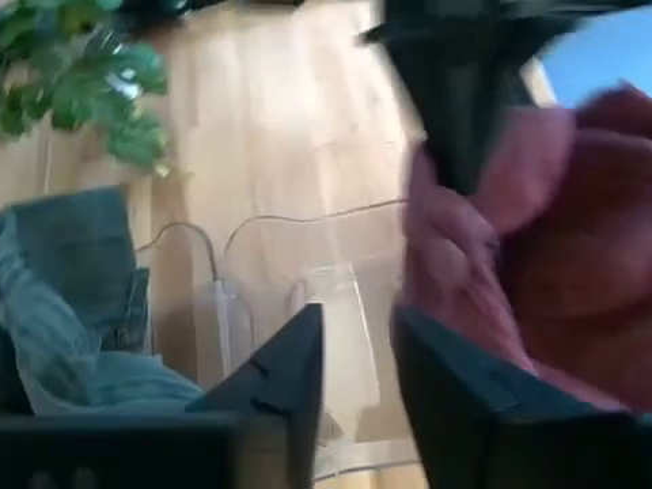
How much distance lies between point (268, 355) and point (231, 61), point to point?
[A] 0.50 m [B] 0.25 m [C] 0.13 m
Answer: A
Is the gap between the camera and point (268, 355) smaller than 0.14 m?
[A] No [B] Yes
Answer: B
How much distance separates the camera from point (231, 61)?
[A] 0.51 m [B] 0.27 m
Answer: A
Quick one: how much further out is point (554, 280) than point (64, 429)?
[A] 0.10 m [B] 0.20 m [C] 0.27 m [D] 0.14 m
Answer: B
